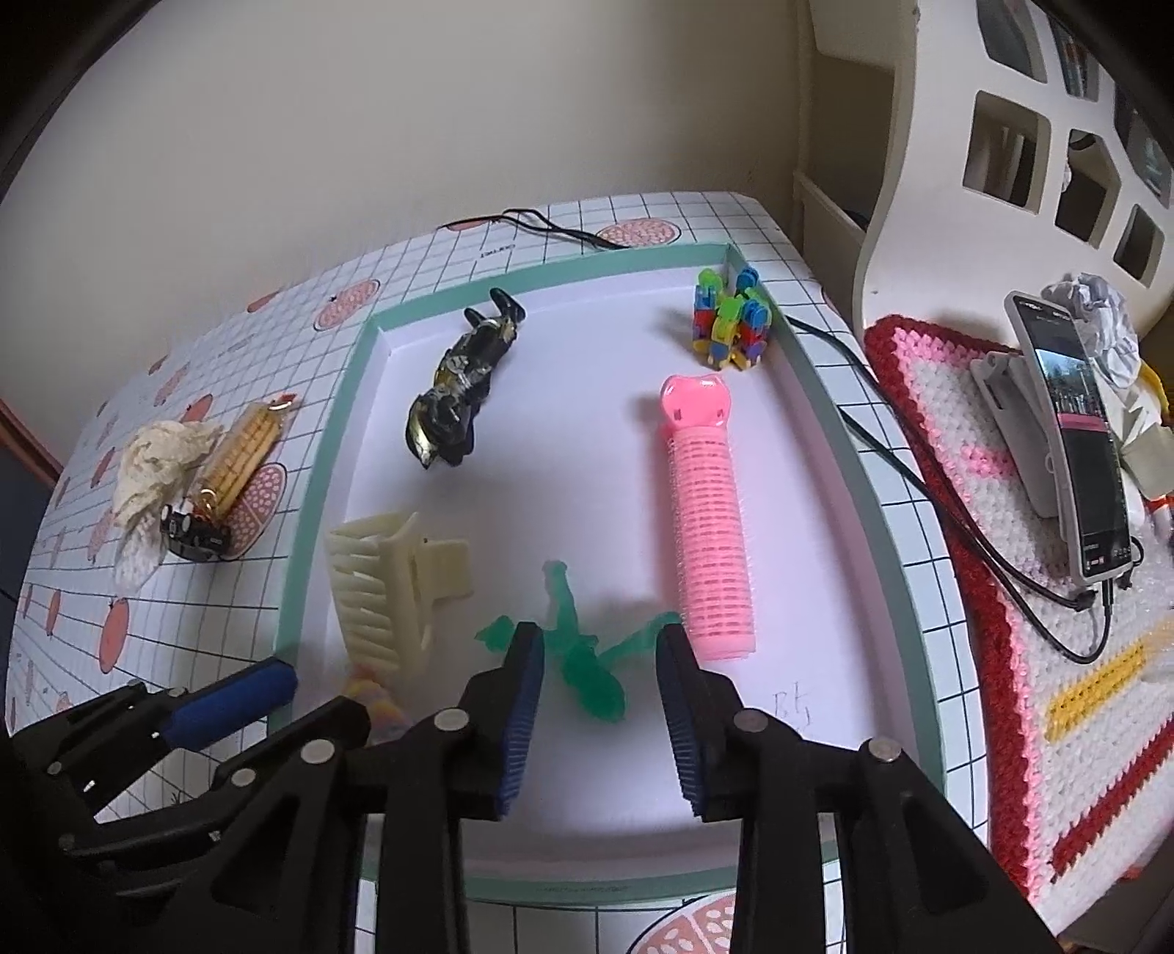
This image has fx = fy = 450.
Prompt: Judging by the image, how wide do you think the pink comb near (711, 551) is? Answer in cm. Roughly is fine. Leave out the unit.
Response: 2

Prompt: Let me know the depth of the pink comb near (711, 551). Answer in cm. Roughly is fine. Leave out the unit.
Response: 14

